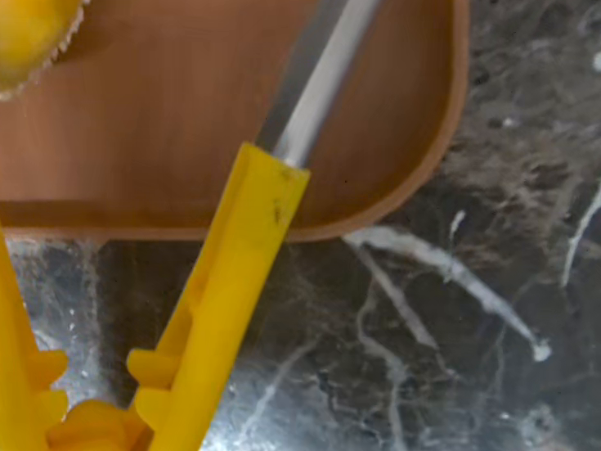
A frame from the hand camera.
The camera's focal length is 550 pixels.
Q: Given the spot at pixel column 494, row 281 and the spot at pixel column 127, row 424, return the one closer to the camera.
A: spot at pixel column 127, row 424
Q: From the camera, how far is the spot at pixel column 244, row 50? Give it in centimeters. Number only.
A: 14.9
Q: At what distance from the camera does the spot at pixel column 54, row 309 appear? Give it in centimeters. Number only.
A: 15.6
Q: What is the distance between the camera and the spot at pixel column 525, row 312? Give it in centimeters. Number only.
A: 15.7
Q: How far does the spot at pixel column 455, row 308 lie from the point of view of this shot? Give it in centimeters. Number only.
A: 15.7
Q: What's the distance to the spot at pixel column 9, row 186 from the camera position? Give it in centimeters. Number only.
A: 15.2
